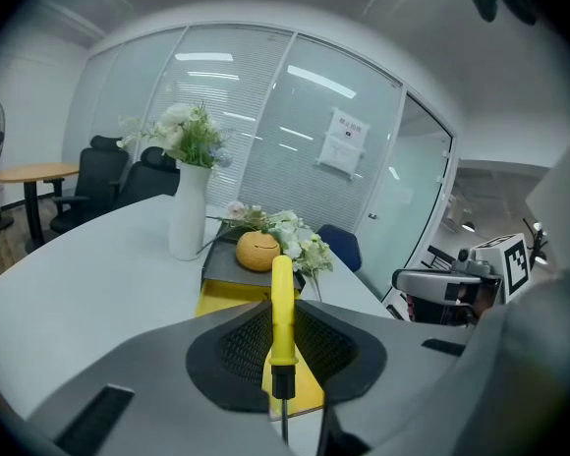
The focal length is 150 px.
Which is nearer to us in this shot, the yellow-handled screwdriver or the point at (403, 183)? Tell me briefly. Looks like the yellow-handled screwdriver.
